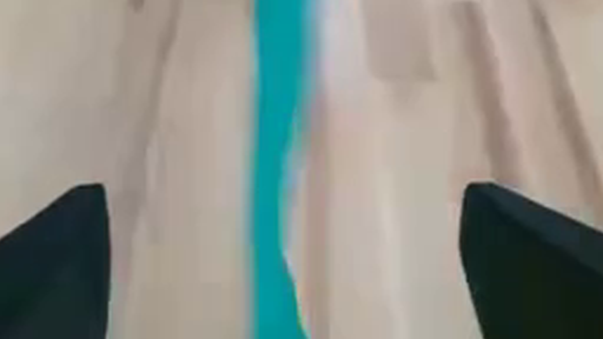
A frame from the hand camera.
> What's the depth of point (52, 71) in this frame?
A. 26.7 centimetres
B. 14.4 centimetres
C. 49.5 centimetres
C.
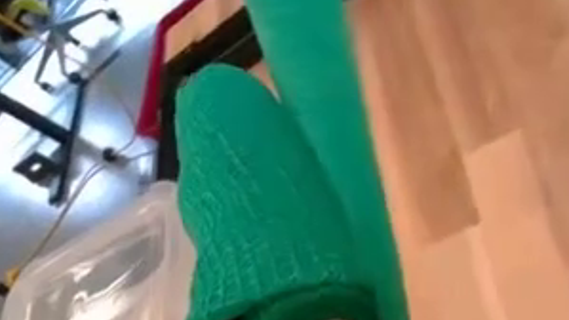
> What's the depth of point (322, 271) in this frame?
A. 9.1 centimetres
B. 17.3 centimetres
A.
